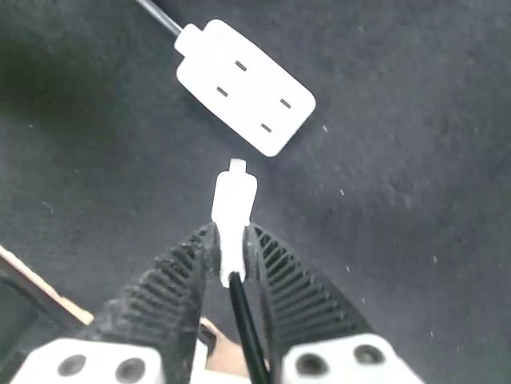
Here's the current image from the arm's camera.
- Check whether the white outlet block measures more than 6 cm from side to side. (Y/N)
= N
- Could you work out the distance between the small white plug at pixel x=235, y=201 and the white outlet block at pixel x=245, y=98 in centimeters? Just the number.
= 4.4
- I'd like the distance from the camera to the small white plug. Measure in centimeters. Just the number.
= 14.3
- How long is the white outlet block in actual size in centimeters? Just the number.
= 6.2
